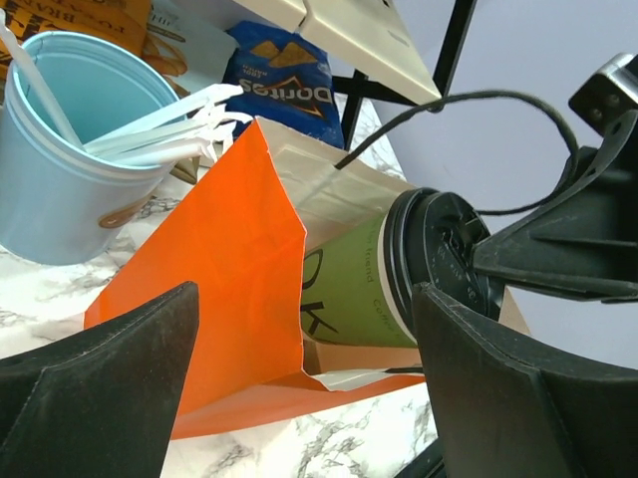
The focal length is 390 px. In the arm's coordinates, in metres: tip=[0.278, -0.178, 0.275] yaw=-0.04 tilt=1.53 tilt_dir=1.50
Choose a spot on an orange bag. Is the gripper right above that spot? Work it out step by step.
Orange bag: pixel (237, 226)
Spot straight below the gripper: (293, 299)
Error right in the image ~ -0.019 m
Error up in the image ~ 0.039 m
Image right, in the arm's axes = (cos(yaw), sin(yaw)) = (cos(-0.04), sin(-0.04)) = (0.999, -0.040)
Image up, in the arm's axes = (-sin(yaw), cos(yaw)) = (0.040, 0.999)
Move = error right * image right + error up * image up = -0.019 * (0.999, -0.040) + 0.039 * (0.040, 0.999) = (-0.017, 0.040) m
Target = tip + move = (0.278, -0.178) + (-0.017, 0.040) = (0.261, -0.138) m
Length of the move = sqrt((-0.017)**2 + 0.040**2) = 0.043 m
Lined up (within 0.02 m)? 0.043 >= 0.02, so no
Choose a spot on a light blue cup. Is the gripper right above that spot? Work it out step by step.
Light blue cup: pixel (67, 201)
Spot straight below the gripper: (293, 299)
Error right in the image ~ -0.084 m
Error up in the image ~ 0.104 m
Image right, in the arm's axes = (cos(yaw), sin(yaw)) = (cos(-0.04), sin(-0.04)) = (0.999, -0.040)
Image up, in the arm's axes = (-sin(yaw), cos(yaw)) = (0.040, 0.999)
Move = error right * image right + error up * image up = -0.084 * (0.999, -0.040) + 0.104 * (0.040, 0.999) = (-0.080, 0.107) m
Target = tip + move = (0.278, -0.178) + (-0.080, 0.107) = (0.198, -0.071) m
Length of the move = sqrt((-0.080)**2 + 0.107**2) = 0.134 m
Lined up (within 0.02 m)? 0.134 >= 0.02, so no
